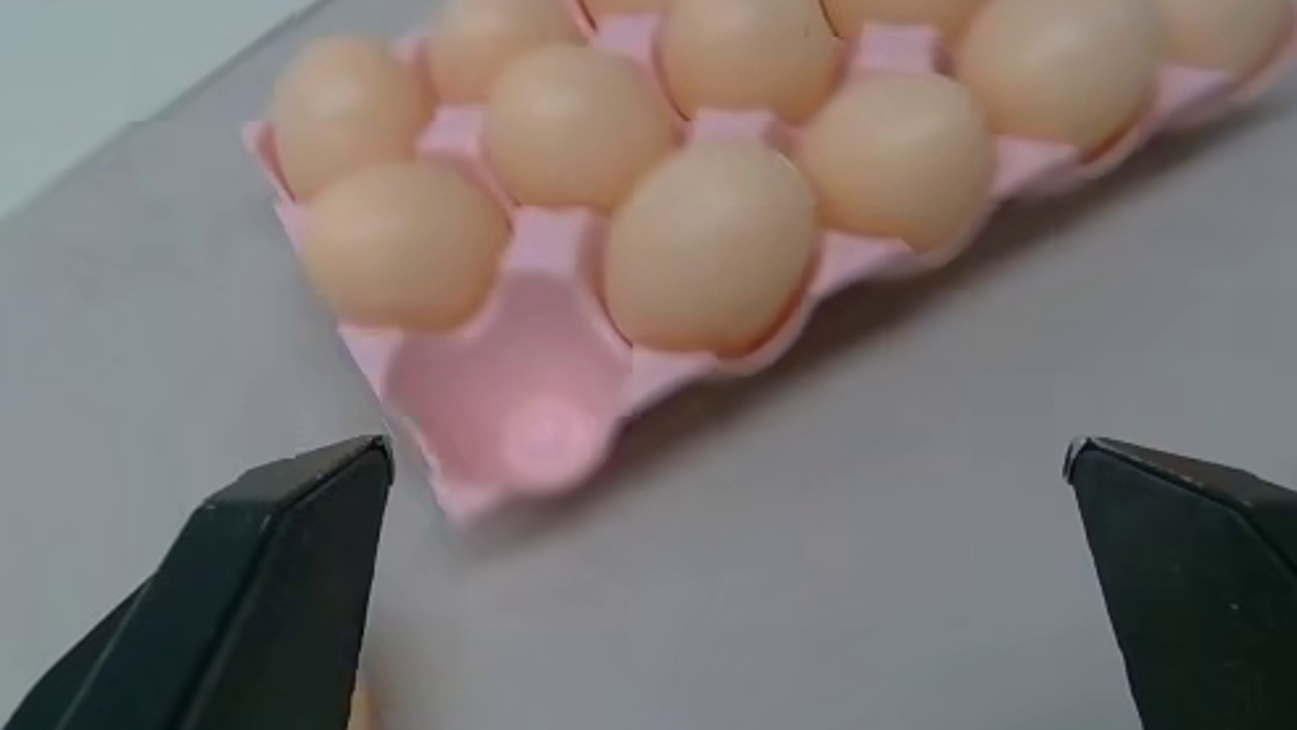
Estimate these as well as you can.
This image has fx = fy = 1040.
When adding a border on one side to centre the light orange-tan egg at (349, 112), which side is left without a border, left or right?
right
Exchanging the light orange-tan egg at (349, 112) with the tan egg at (713, 238), does the light orange-tan egg at (349, 112) travel toward the image's left or right side?
right
